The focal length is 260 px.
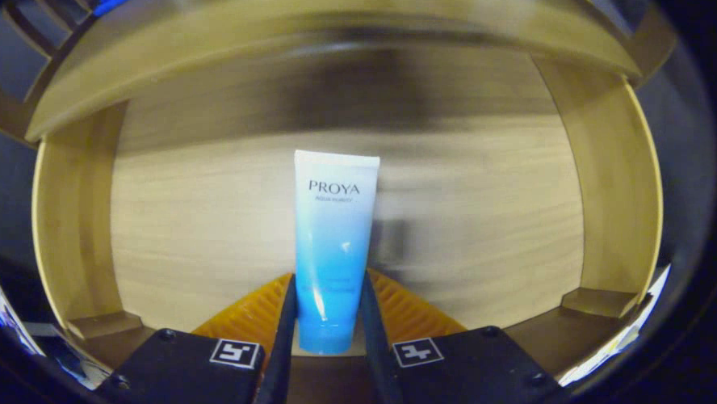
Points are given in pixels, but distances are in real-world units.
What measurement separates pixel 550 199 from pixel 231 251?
28.1 cm

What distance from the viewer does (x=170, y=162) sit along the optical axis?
7.57 inches

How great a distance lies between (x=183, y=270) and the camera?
17.5 cm

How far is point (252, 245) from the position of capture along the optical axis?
0.603 feet

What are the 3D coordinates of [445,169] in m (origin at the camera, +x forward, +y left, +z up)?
(0.195, -0.068, 0.028)

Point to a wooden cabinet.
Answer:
(326, 32)

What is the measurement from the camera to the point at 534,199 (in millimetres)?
193

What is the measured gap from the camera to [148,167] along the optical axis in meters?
0.190

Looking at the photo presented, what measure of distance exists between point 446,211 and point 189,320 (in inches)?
9.32

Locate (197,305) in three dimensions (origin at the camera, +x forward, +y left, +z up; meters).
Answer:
(0.169, 0.129, -0.104)

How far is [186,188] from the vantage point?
0.189 meters

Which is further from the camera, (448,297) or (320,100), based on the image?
(320,100)

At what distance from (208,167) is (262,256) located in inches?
3.88

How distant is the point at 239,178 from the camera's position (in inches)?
7.65

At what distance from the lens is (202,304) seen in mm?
170

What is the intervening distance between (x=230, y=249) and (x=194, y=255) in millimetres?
35
